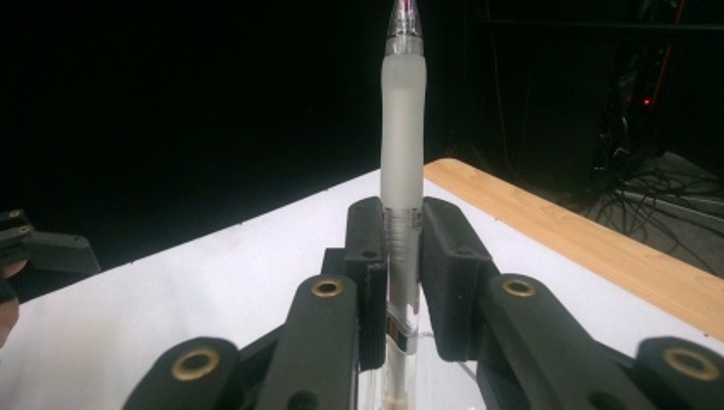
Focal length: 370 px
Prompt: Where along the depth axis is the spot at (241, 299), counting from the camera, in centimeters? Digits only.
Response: 36.2

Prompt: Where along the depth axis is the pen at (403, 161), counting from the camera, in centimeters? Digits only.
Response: 10.7

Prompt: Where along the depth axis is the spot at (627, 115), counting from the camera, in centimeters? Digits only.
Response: 165.4

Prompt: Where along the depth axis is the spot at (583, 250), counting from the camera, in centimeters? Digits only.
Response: 39.3

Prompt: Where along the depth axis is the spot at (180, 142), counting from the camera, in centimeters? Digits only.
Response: 62.6

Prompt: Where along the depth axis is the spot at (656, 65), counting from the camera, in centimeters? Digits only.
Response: 163.5

